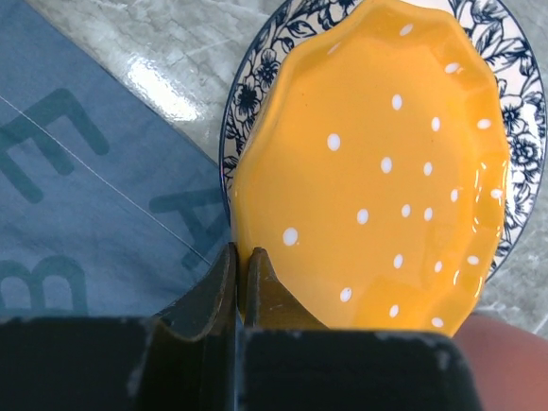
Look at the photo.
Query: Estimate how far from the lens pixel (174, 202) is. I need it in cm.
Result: roughly 22.3 cm
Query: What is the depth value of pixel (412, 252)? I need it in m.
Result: roughly 0.214 m
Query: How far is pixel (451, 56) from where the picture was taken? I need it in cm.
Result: roughly 19.2 cm
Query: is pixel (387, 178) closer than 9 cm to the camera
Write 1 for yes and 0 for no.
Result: 0
